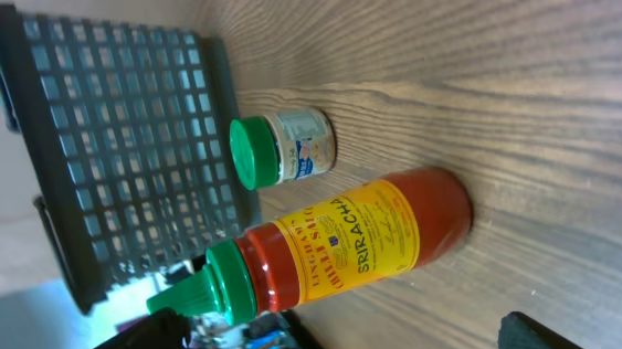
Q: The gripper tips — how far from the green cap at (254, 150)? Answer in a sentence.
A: The distance from the fingertips to the green cap at (254, 150) is 23.5 centimeters.
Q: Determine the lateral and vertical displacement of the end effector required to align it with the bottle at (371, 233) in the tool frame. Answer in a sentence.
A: The alignment correction needed for the bottle at (371, 233) in the tool frame is 1.1 centimeters to the right and 2.6 centimeters down.
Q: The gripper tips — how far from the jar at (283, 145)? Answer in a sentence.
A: The distance from the fingertips to the jar at (283, 145) is 24.2 centimeters.
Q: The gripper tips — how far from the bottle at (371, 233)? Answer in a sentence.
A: The distance from the fingertips to the bottle at (371, 233) is 9.8 centimeters.
